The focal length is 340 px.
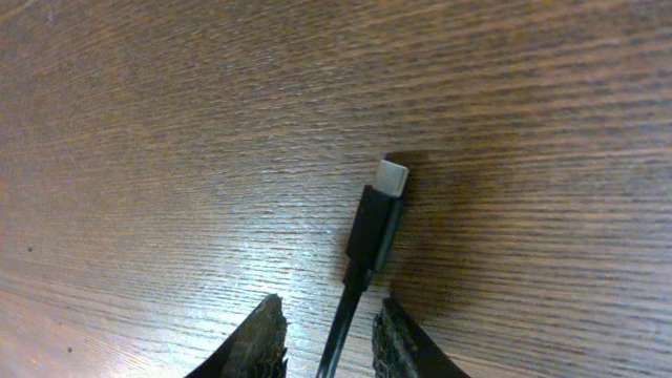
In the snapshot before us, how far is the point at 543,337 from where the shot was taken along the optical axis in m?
0.080

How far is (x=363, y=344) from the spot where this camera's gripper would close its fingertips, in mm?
22

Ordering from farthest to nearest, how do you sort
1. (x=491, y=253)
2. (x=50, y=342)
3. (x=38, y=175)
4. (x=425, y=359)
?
(x=50, y=342) → (x=38, y=175) → (x=491, y=253) → (x=425, y=359)

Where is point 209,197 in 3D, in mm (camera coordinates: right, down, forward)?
(-45, 4, 123)

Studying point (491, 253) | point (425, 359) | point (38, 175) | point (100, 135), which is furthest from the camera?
point (38, 175)

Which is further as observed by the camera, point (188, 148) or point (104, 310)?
point (104, 310)

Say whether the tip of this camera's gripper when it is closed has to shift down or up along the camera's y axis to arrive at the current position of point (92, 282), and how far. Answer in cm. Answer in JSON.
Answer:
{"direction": "down", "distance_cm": 2.0}

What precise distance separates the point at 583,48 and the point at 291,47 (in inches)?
2.54

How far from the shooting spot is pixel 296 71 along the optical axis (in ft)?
0.299

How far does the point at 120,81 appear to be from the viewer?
0.424 feet

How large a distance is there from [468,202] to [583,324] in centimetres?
3.7

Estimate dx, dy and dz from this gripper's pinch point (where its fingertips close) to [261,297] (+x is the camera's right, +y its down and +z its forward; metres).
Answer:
(-0.026, 0.005, 0.029)

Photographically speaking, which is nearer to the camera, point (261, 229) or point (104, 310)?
point (261, 229)

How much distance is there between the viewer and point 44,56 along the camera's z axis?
149 millimetres

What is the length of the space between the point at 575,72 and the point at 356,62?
45 mm

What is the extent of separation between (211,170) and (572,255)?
4.19 inches

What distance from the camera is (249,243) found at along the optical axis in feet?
0.390

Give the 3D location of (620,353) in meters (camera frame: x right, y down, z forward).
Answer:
(0.062, 0.036, 0.073)

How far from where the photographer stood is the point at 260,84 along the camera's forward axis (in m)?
0.098

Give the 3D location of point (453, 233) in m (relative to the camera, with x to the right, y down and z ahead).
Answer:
(0.029, 0.011, 0.083)

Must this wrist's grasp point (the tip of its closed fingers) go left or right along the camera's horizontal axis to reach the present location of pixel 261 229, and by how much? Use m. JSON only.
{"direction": "left", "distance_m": 0.024}

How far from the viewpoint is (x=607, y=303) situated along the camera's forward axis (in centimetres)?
7.2

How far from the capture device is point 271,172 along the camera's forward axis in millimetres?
106

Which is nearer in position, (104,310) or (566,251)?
(566,251)

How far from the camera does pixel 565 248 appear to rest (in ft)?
0.238

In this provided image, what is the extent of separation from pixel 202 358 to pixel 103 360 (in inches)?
4.57

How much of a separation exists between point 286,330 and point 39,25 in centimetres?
16.3
